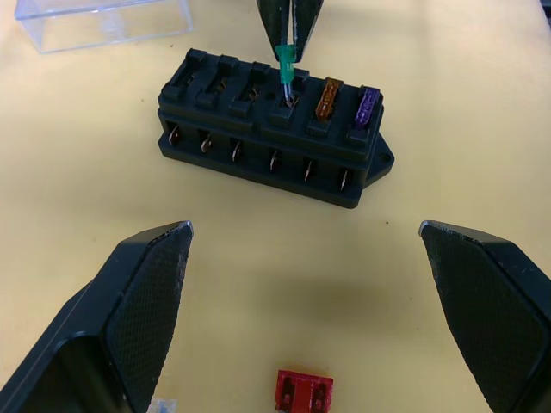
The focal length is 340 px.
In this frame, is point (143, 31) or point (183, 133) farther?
point (143, 31)

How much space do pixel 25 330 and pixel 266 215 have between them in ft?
0.33

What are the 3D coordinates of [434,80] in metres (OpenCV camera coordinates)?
(0.086, -0.068, 0.181)

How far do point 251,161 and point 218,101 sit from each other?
2.8cm

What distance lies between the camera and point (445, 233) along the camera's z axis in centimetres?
8.9

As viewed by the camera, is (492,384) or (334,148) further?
(334,148)

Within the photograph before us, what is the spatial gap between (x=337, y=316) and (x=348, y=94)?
87 mm

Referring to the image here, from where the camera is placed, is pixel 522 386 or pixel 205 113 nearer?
pixel 522 386

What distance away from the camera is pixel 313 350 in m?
0.12

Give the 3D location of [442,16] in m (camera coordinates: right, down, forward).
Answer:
(0.104, -0.119, 0.209)

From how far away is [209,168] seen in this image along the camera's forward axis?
15.6 centimetres

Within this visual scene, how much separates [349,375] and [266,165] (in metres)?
0.09

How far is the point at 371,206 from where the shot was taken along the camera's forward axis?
146mm

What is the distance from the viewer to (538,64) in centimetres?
18.5

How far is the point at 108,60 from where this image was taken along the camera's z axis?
0.19m

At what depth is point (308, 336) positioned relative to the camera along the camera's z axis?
119 mm

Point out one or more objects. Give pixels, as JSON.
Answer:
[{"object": "pale scrap", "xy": [164, 404]}]

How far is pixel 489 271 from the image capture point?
70 mm
